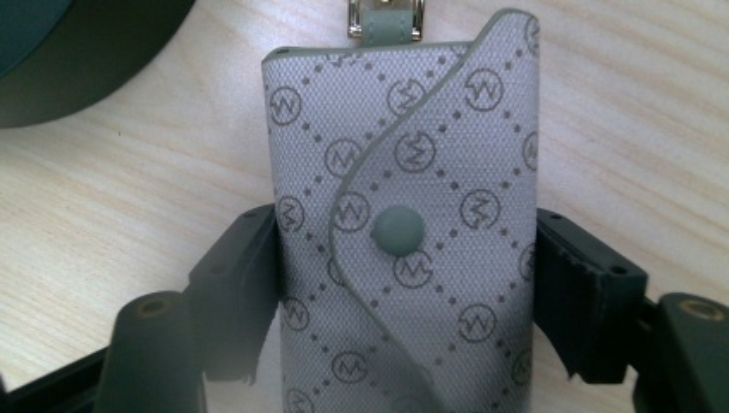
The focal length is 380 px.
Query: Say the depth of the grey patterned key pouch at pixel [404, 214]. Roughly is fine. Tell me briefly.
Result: That's 8 centimetres.
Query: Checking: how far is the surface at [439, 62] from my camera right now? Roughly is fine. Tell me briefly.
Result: It's about 8 centimetres away.
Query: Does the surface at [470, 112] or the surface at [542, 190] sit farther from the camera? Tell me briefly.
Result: The surface at [542, 190] is deeper.
